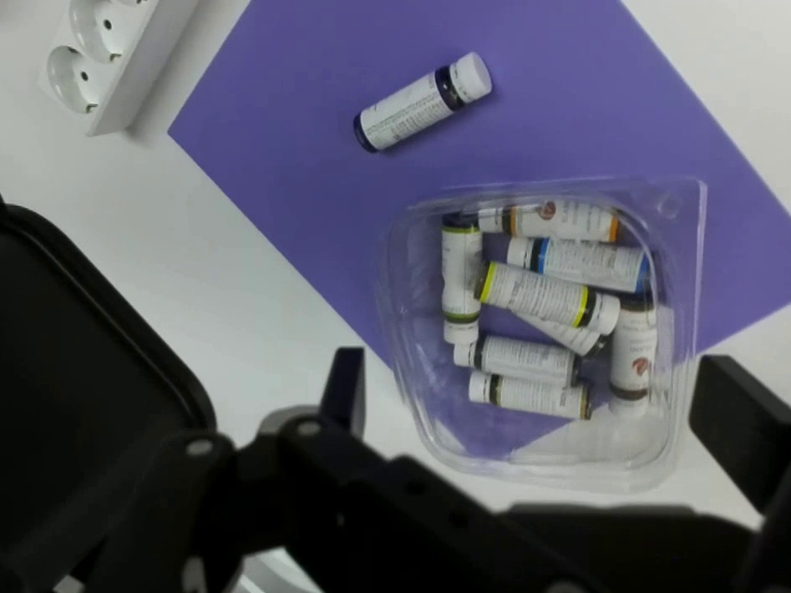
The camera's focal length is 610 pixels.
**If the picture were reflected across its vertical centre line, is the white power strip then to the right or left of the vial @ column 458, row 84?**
Right

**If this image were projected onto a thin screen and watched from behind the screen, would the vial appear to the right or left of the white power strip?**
Left

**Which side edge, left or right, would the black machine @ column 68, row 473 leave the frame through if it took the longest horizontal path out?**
Right

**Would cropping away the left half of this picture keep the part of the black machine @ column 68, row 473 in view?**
No

